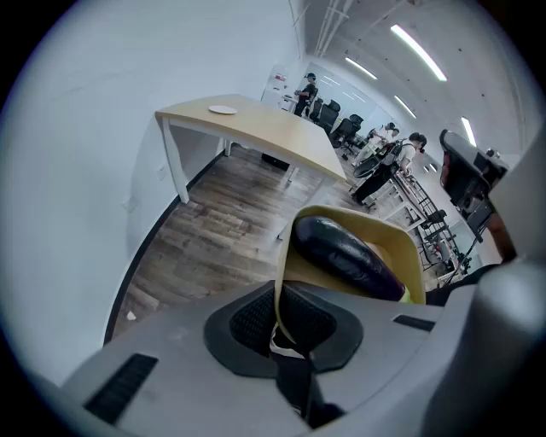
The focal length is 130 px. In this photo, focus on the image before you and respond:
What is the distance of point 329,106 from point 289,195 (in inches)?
77.28

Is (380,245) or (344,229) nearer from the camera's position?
(344,229)

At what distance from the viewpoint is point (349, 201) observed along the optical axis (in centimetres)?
187.6

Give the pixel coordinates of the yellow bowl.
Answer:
(401,242)

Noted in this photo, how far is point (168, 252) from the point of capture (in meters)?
0.73

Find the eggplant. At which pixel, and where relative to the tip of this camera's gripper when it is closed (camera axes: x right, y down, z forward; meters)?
[346, 252], offset (0.056, -0.023, -0.006)

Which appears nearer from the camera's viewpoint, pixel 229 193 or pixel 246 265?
pixel 246 265

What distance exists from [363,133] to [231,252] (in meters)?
4.88

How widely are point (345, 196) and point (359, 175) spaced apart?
408 mm

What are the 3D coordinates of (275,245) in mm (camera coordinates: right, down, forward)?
(14, 225, 1058)

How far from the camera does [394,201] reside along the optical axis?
299.8 centimetres

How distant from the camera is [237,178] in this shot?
1327 mm

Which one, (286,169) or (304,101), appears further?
(304,101)

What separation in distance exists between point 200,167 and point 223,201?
39.5 cm

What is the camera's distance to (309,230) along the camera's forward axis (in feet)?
0.36

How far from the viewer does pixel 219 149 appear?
50.63 inches

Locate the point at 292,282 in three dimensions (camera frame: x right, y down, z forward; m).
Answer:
(0.014, 0.051, 0.097)

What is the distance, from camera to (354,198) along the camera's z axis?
1991 millimetres

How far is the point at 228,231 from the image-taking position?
976 millimetres
